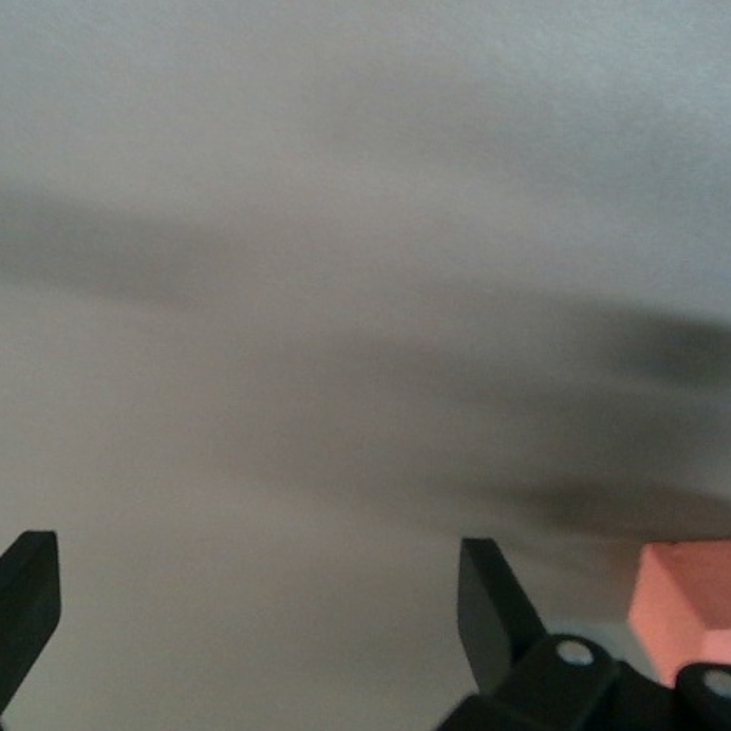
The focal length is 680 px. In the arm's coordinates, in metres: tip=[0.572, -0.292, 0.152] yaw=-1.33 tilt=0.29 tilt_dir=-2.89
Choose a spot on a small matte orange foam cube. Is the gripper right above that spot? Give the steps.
Small matte orange foam cube: at (714, 600)
Going straight down, the gripper lands at: (277, 327)
Error right in the image ≈ 0.204 m
Error up in the image ≈ -0.126 m
Image right, in the arm's axes = (cos(yaw), sin(yaw)) = (cos(-1.33), sin(-1.33)) = (0.238, -0.971)
Image up, in the arm's axes = (-sin(yaw), cos(yaw)) = (0.971, 0.238)
Move = error right × image right + error up × image up = 0.204 × (0.238, -0.971) + (-0.126) × (0.971, 0.238) = (-0.074, -0.228) m
Goal = tip + move = (0.572, -0.292) + (-0.074, -0.228) = (0.498, -0.520) m
Length of the move = √((-0.074)² + (-0.228)²) = 0.240 m
Lined up (within 0.02 m)? 0.240 ≥ 0.02, so no
